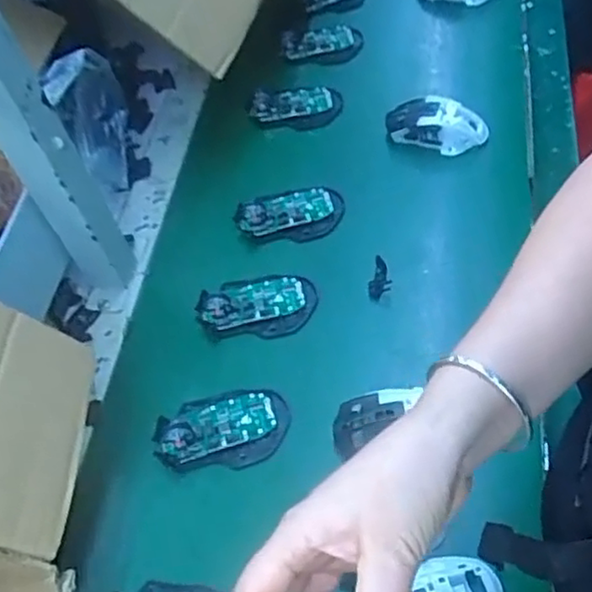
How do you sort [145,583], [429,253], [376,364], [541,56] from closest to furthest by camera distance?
[145,583] → [376,364] → [429,253] → [541,56]

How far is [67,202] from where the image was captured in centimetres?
62.4

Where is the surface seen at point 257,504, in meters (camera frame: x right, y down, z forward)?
(-0.032, 0.175, 0.553)

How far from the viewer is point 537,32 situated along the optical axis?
87.8cm

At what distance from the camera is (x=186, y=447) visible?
0.580m

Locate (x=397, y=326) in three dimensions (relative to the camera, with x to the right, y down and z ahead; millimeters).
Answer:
(100, 30, 645)

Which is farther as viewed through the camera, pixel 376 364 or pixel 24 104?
pixel 376 364

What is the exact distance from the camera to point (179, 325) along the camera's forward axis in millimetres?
678

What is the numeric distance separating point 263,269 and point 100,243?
6.12 inches

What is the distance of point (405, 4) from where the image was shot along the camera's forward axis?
3.154 feet

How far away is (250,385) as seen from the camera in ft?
2.022

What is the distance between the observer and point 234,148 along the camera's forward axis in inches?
31.65

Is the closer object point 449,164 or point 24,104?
point 24,104

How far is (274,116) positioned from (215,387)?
0.376 m

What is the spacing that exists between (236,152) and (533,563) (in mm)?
571

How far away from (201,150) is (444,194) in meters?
0.277

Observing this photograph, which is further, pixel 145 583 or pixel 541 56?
pixel 541 56

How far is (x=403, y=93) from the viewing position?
842mm

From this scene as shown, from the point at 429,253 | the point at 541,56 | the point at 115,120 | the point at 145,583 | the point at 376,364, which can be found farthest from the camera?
the point at 541,56

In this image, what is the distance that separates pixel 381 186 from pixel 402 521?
527mm

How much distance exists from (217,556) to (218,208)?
36.9 centimetres

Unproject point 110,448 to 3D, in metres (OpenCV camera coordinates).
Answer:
(-0.165, 0.139, 0.614)

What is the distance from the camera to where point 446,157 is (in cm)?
76.9
